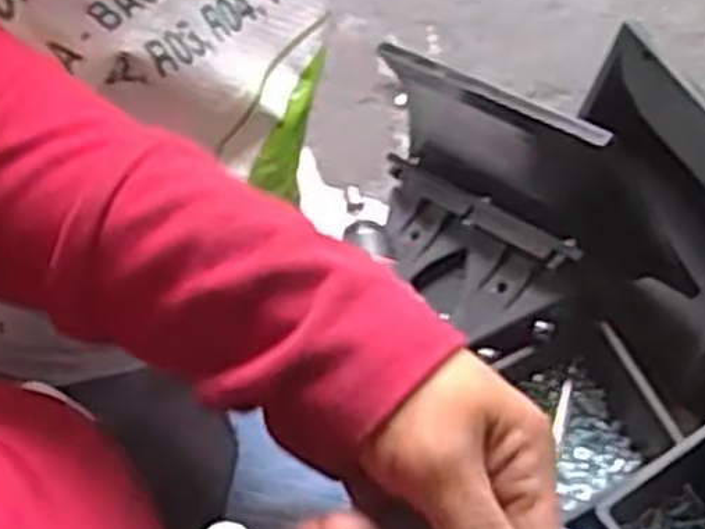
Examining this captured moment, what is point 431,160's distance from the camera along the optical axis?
899 mm

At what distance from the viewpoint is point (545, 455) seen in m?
0.34

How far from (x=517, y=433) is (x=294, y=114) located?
28.1 centimetres

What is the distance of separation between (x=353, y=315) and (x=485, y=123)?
550 mm

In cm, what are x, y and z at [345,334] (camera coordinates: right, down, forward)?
(-0.2, 2.2, 32.0)

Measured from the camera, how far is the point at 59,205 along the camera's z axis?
0.36 m

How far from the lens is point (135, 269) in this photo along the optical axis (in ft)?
1.14

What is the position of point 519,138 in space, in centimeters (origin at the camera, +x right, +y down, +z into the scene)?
(12.9, -9.5, 83.2)

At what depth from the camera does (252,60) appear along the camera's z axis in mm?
561

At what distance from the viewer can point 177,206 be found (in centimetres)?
35.1

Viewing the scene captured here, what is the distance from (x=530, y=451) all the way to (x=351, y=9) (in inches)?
34.56

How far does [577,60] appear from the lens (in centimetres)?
110.5

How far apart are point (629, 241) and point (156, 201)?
555 mm

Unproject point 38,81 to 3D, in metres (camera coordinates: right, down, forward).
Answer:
(-0.109, -0.062, 0.384)

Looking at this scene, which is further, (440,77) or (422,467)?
(440,77)

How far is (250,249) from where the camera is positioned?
342 mm

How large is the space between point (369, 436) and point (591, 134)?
46.1cm

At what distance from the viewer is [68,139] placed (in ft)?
1.21

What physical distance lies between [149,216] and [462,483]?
13.3 cm
